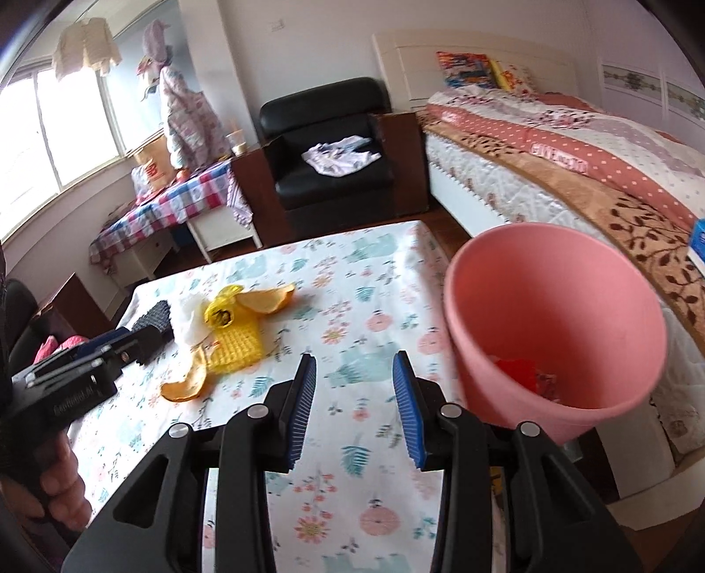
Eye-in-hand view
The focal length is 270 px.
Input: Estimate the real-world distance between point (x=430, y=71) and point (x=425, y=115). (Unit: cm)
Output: Roughly 49.3 cm
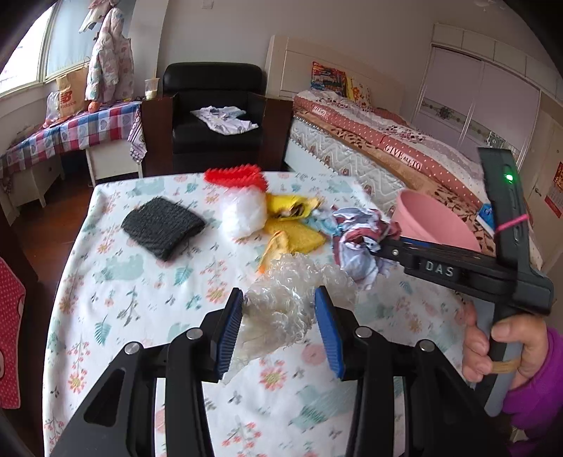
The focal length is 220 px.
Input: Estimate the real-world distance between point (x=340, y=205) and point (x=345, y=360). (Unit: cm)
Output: Roughly 33.4 cm
